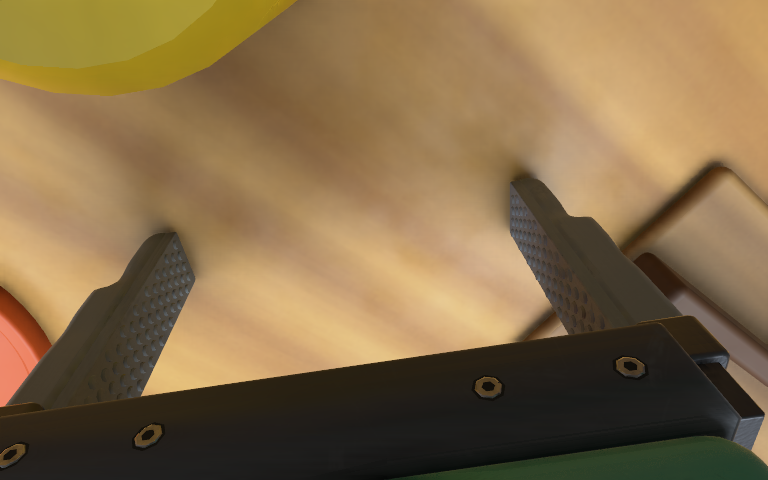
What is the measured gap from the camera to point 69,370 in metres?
0.106

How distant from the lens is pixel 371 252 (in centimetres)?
16.9

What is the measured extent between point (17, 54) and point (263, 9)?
1.00 inches

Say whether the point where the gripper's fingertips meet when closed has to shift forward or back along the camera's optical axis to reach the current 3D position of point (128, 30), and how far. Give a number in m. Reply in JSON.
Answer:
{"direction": "back", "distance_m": 0.115}

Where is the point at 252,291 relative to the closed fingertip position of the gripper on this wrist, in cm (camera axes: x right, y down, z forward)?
(-3.5, 2.1, 1.0)

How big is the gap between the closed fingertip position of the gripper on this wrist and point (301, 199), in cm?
1.9

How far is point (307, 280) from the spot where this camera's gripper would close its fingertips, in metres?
0.025

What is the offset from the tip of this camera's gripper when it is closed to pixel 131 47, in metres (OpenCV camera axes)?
(-0.014, -0.017, -0.114)

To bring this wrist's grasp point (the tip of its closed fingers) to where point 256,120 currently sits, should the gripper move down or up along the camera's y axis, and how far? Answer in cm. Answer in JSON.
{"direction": "up", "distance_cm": 3.3}

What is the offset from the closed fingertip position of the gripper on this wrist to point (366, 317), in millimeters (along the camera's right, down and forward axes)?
(6, 32, 19)

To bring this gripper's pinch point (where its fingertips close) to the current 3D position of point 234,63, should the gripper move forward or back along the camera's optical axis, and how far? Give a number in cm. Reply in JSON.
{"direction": "back", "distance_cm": 2.8}

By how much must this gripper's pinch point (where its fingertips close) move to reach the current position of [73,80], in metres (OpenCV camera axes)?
(-0.022, -0.015, -0.111)

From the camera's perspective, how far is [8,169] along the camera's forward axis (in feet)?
0.482

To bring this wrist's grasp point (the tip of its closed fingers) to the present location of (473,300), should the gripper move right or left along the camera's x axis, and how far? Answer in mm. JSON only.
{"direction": "right", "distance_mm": 46}

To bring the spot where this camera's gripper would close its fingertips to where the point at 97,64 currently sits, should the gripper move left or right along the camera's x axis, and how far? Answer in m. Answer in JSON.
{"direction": "left", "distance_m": 0.018}

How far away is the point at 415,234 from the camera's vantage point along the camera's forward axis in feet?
0.548

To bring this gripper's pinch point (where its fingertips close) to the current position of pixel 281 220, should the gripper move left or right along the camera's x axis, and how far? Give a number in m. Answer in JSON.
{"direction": "left", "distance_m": 0.022}

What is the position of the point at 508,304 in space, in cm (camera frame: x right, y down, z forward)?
(4.7, 2.5, 18.5)
